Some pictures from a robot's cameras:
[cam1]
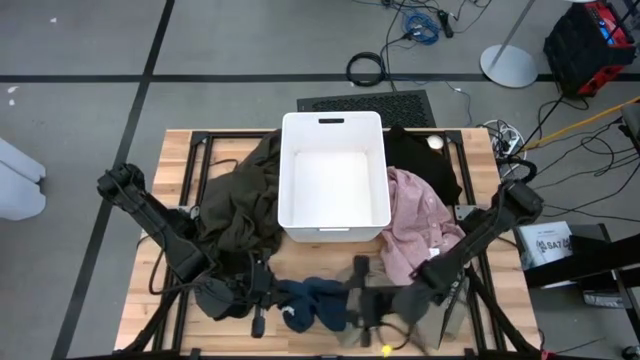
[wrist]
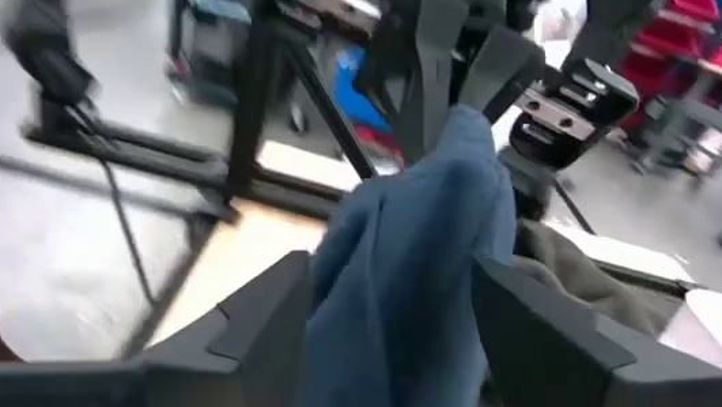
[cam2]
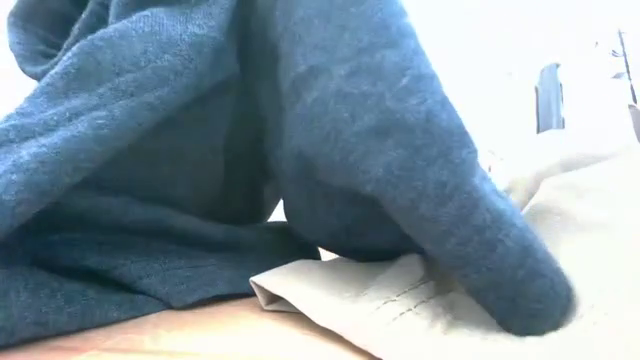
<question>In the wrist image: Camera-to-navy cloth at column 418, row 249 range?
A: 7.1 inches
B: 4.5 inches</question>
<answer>B</answer>
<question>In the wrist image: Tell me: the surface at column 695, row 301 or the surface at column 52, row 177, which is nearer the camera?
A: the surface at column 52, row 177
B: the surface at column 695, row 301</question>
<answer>B</answer>
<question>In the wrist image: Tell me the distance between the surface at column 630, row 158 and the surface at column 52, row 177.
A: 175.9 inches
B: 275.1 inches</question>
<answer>A</answer>
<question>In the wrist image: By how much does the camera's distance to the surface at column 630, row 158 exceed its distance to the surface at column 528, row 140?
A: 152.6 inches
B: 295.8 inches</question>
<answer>A</answer>
